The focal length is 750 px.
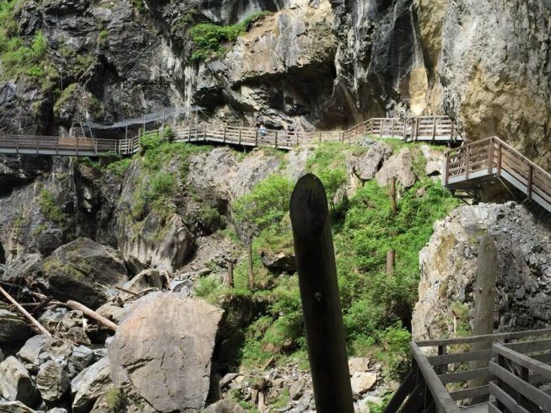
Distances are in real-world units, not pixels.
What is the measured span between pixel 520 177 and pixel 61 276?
17.9 metres

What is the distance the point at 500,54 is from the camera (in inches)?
758

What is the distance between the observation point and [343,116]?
31226 millimetres

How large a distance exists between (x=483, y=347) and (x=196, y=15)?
2876 centimetres

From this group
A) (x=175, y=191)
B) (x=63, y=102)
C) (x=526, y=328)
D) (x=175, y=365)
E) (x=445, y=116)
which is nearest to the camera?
(x=526, y=328)

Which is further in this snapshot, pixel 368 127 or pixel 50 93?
pixel 50 93

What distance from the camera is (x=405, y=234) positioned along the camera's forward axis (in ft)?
66.1

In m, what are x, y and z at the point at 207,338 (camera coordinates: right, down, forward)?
(-1.78, 3.41, 19.15)

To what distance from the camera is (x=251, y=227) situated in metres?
24.3

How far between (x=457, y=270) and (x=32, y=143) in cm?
2779

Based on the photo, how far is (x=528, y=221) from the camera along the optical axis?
17.0 m

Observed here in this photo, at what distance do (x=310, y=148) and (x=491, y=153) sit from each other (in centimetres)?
949

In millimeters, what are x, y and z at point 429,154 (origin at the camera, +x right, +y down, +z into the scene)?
(4294, -1442, 21610)

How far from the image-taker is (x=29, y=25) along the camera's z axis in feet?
138

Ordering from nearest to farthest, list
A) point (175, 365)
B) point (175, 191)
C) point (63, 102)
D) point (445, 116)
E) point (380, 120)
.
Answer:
point (175, 365)
point (445, 116)
point (380, 120)
point (175, 191)
point (63, 102)

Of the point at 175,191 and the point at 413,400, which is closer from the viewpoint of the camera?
the point at 413,400

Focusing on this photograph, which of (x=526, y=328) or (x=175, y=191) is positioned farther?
(x=175, y=191)

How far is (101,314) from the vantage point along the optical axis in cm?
2537

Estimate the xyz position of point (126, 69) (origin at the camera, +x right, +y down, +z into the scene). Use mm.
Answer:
(-7823, -7148, 39203)

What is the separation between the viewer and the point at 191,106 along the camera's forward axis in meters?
35.9

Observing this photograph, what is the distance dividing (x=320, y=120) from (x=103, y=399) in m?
17.3

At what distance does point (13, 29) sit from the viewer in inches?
1683

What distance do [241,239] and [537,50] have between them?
11.4 metres
